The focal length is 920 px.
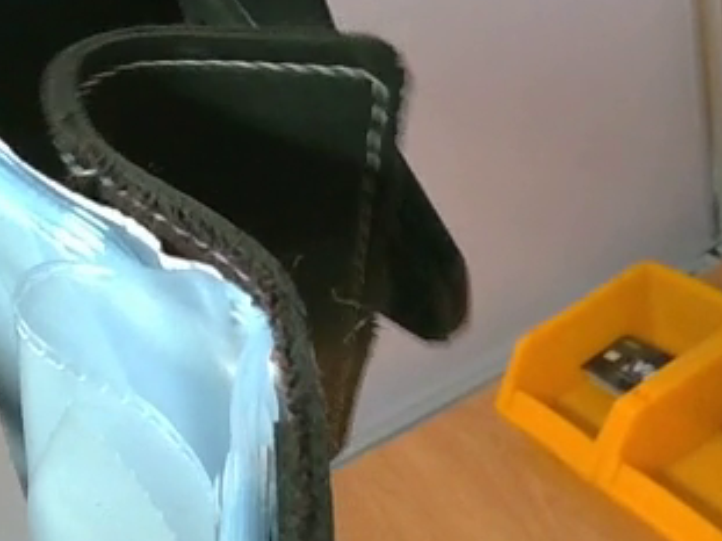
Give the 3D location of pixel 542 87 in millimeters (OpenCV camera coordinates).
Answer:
(155, -158, 830)

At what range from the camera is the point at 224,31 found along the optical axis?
126 millimetres

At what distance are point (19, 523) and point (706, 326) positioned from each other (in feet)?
2.05

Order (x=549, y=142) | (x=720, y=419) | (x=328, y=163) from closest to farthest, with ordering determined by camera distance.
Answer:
(x=328, y=163) < (x=720, y=419) < (x=549, y=142)

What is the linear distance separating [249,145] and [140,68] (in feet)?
0.06

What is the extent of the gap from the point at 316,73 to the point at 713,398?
66.1 cm

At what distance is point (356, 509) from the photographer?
77.7 cm

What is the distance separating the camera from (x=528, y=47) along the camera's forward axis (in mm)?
807

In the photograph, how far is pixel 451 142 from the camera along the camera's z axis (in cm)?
81.6

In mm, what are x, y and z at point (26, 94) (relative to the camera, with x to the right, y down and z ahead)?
(-55, -29, 149)

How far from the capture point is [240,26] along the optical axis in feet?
0.45

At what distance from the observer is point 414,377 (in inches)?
35.43

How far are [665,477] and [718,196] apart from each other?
361mm

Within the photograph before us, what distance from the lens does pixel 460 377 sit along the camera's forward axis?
92.5 cm

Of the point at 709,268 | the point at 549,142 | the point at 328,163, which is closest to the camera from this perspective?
the point at 328,163

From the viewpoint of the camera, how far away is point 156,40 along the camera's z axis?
0.12 meters

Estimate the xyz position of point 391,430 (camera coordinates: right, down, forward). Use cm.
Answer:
(2.8, 15.3, 87.1)

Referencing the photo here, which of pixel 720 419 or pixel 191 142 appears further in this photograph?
pixel 720 419

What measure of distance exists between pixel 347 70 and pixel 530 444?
0.70m

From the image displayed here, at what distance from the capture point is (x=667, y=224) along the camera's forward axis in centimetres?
96.2

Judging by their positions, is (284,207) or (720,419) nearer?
(284,207)

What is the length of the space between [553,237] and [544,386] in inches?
6.87
